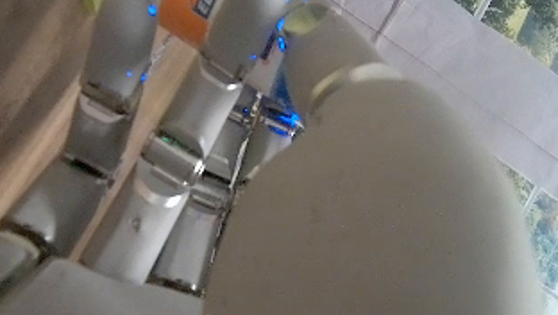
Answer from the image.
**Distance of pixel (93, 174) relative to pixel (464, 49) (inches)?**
From pixel (464, 49) to pixel (93, 174) it is 23.7 inches.

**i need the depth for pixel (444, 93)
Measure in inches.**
The camera is separated from pixel (444, 93) by 23.3 inches.

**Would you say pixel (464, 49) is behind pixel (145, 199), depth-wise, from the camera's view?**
yes

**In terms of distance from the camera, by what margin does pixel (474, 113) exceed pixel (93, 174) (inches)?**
The difference in camera distance, pixel (474, 113) minus pixel (93, 174), is 19.0 inches.

